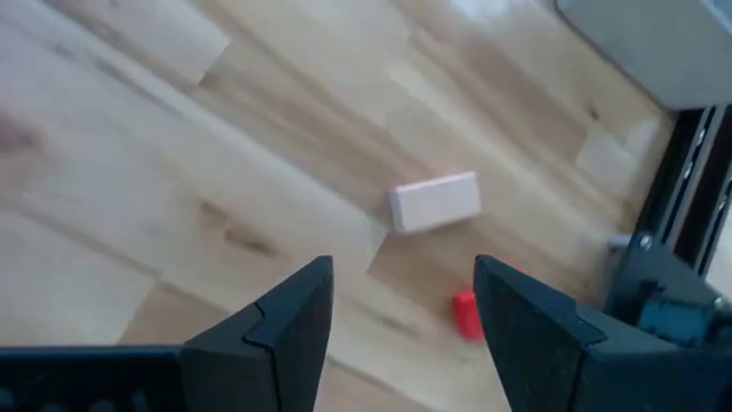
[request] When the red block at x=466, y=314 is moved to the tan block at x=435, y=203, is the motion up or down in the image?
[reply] Up.
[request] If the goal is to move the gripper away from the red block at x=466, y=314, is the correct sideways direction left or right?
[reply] Left.
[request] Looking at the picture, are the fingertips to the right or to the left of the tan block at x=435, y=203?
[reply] Left.
